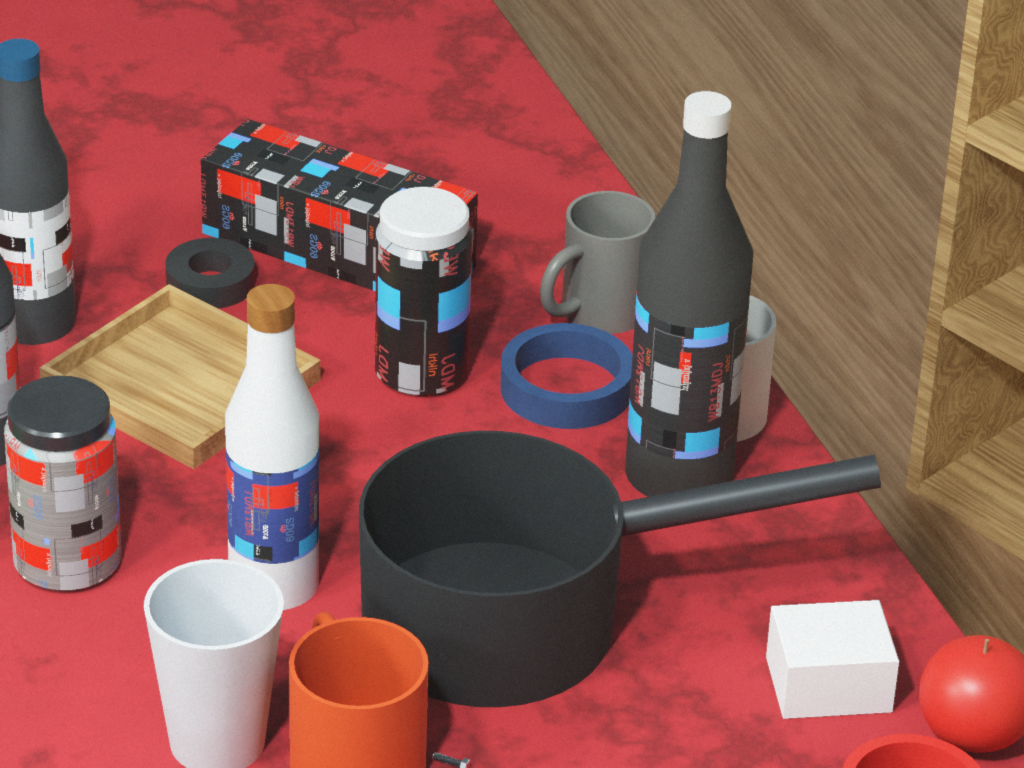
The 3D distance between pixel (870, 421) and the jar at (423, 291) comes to 4 ft.
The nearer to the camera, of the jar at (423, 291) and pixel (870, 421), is the jar at (423, 291).
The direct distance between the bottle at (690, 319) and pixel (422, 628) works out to 1 ft.
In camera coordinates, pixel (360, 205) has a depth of 8 ft.
